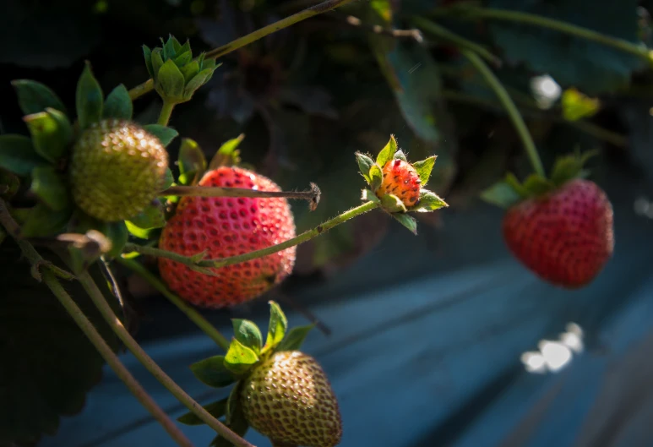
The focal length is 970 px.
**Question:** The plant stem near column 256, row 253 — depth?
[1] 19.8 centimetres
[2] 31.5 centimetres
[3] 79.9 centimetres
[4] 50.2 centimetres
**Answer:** 1

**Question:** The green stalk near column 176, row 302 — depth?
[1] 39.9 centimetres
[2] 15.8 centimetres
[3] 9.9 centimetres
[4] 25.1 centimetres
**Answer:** 4

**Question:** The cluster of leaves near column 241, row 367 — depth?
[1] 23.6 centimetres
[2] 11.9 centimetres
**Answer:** 1

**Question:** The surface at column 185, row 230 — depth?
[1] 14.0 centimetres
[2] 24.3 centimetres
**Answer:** 2

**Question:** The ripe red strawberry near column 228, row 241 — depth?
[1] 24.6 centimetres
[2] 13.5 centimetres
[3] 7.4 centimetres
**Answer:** 1

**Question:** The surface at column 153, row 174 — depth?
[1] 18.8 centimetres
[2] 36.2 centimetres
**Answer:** 1

